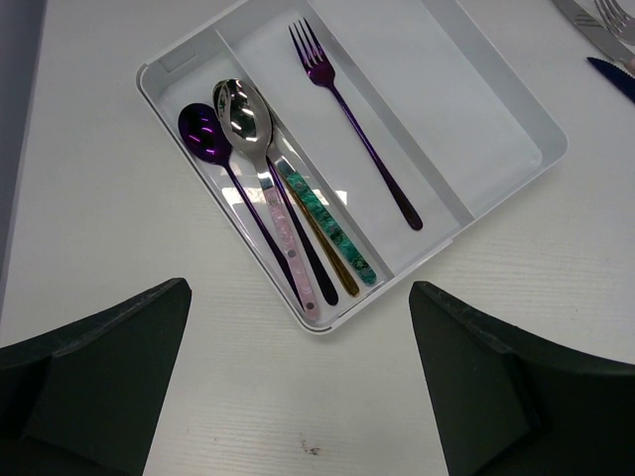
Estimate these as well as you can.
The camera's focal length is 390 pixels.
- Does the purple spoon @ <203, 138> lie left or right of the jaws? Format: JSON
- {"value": "left"}
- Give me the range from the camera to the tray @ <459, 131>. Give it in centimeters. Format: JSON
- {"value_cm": 34.8}
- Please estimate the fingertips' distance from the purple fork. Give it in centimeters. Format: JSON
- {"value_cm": 26.5}
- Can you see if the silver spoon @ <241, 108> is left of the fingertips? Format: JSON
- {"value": true}
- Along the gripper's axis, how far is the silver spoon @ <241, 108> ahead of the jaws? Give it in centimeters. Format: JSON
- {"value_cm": 20.8}
